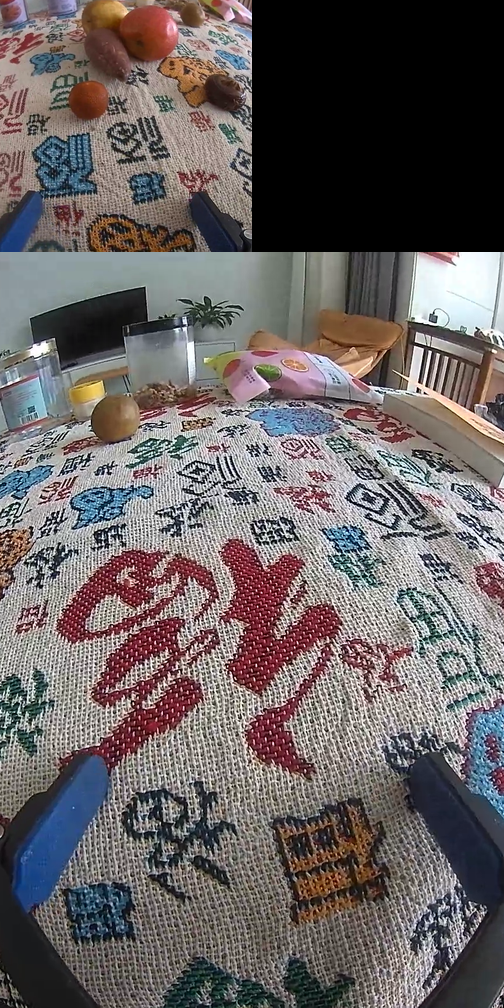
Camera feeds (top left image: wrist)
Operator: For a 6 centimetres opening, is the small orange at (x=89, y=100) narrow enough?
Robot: Yes
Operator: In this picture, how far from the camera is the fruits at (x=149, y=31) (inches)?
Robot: The fruits at (x=149, y=31) sits about 6.7 inches away.
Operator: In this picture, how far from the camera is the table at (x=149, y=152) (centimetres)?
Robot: It's about 13.5 centimetres away.
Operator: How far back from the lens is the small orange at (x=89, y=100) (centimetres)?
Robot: 13.9 centimetres or so.
